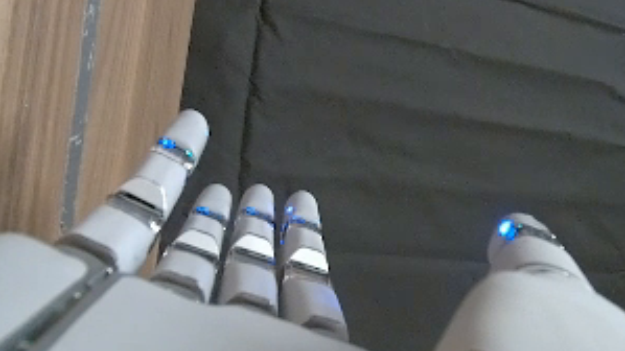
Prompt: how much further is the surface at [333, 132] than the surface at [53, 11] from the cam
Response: 43cm

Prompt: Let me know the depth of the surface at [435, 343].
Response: 72cm

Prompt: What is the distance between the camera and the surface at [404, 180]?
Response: 68cm

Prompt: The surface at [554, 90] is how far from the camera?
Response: 70cm

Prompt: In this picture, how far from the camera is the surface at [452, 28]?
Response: 66cm

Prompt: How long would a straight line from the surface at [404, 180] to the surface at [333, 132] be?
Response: 13cm

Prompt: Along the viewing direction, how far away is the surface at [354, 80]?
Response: 64cm

